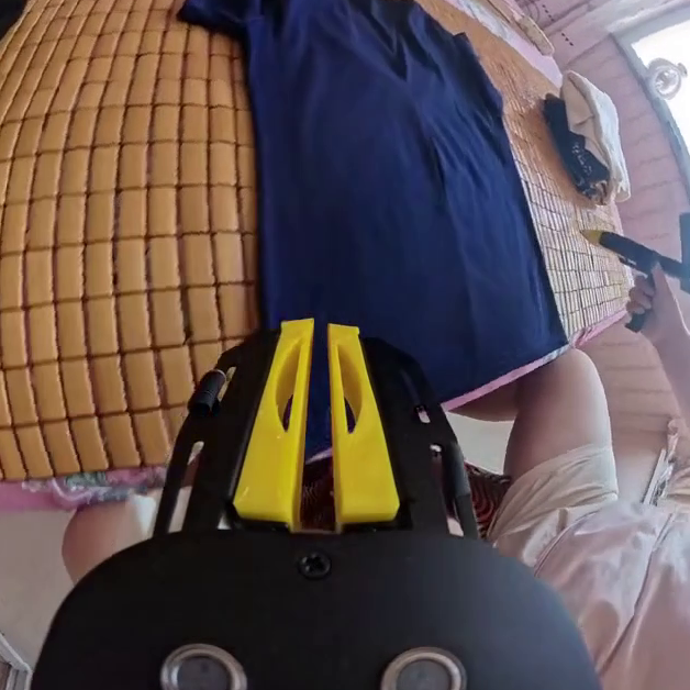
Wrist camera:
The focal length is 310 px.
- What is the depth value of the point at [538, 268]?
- 0.431 m
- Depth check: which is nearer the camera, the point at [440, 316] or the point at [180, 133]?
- the point at [180, 133]
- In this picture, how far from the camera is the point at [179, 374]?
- 0.209 m
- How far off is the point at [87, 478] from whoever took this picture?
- 0.179 m
